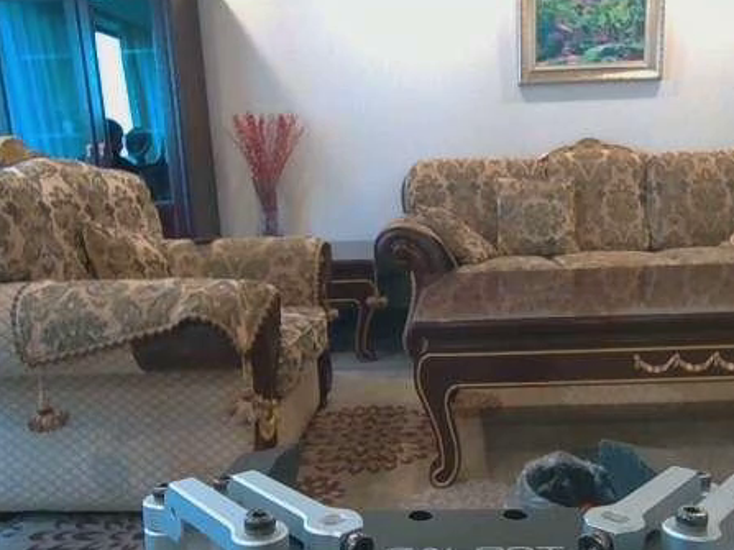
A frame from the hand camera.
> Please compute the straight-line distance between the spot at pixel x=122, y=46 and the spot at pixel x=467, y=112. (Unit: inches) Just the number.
73.4
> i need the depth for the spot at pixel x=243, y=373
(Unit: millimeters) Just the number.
1649
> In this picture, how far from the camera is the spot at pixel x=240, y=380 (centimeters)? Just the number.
166.6
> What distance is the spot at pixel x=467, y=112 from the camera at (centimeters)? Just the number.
369.7
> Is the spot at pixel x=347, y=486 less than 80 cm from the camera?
no
